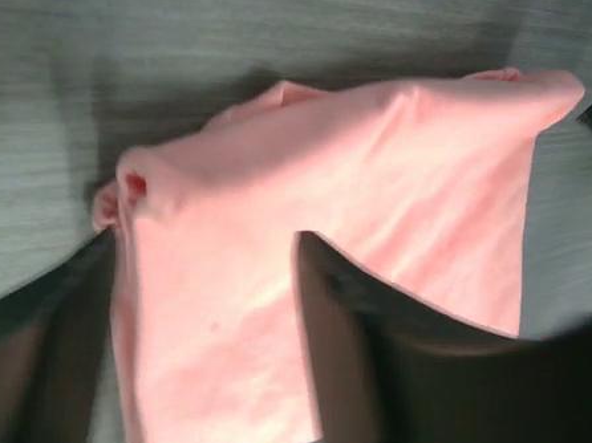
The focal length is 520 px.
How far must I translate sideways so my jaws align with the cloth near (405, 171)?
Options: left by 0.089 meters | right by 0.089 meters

right by 0.089 meters

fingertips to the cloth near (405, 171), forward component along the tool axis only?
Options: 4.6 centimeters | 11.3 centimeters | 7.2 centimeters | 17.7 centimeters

7.2 centimeters

